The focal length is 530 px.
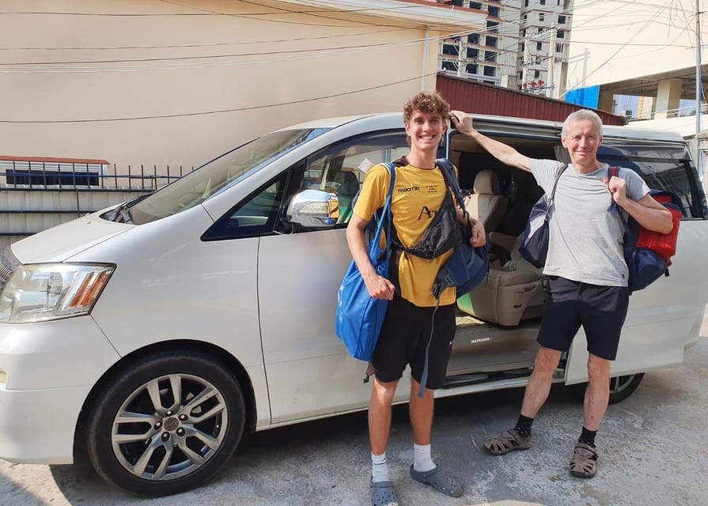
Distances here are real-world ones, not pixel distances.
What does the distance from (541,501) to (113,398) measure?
2113mm

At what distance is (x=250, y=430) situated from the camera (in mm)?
2934

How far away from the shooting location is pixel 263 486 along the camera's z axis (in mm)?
2676

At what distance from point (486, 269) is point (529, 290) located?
1392mm

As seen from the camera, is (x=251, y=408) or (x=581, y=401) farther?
(x=581, y=401)

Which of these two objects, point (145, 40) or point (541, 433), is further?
point (145, 40)

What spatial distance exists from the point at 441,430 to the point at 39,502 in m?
2.21

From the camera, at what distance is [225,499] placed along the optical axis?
8.37ft

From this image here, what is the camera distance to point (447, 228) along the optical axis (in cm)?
237

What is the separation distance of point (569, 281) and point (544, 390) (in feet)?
2.32

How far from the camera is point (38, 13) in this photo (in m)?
8.41

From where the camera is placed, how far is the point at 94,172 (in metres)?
7.16

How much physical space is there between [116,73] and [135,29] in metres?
0.82

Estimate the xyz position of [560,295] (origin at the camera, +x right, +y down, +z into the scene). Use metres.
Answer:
(1.13, 0.23, 2.90)

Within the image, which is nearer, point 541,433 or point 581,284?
point 581,284

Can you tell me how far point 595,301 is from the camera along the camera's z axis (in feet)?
9.09

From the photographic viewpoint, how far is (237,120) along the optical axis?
9812mm

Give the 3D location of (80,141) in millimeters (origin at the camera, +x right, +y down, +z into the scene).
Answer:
(-4578, -1859, 8828)

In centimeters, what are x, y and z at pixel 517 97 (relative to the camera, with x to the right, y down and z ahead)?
(449, -426, 1447)

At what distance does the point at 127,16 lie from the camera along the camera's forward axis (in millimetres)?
8859

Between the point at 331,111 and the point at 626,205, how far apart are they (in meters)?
8.63

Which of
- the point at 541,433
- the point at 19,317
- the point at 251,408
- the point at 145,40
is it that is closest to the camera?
the point at 19,317

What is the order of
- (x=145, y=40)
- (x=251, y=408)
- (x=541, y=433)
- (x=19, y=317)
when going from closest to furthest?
(x=19, y=317), (x=251, y=408), (x=541, y=433), (x=145, y=40)
